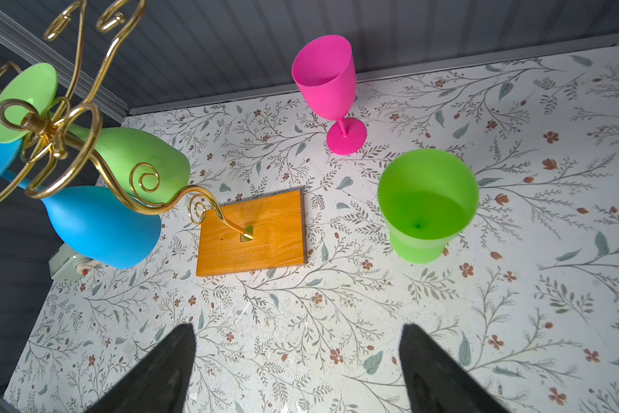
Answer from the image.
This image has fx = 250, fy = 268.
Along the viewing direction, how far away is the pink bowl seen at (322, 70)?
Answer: approx. 38 centimetres
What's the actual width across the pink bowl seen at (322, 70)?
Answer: approx. 8 centimetres
